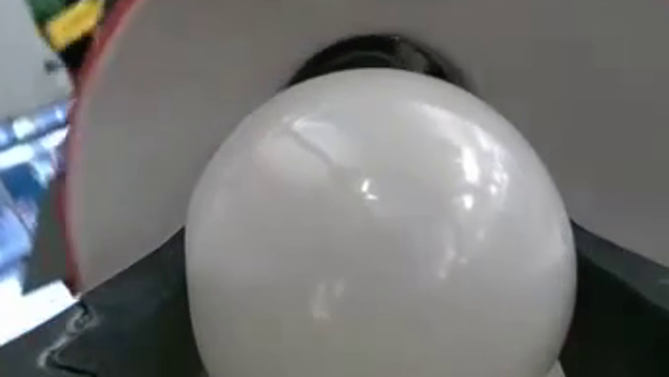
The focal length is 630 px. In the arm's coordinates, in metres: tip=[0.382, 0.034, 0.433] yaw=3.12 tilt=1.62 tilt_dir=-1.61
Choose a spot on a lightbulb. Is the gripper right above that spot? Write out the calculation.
Lightbulb: pixel (379, 250)
Where the gripper would land: below the picture
Gap right in the picture ≈ 0.002 m
Gap up in the picture ≈ -0.028 m (as if seen from straight overhead; perspective puts the point's pixel above the landing spot)
Picture right, in the arm's axes = (cos(yaw), sin(yaw)) = (cos(3.12), sin(3.12)) = (-1.000, 0.022)
Picture up, in the arm's axes = (-sin(yaw), cos(yaw)) = (-0.022, -1.000)
Move = gap right × picture right + gap up × picture up = 0.002 × (-1.000, 0.022) + (-0.028) × (-0.022, -1.000) = (-0.001, 0.028) m
New position = tip + move = (0.382, 0.034) + (-0.001, 0.028) = (0.381, 0.062) m
Distance to move = √((-0.001)² + 0.028²) = 0.028 m
Lined up (within 0.02 m)? 0.028 ≥ 0.02, so no
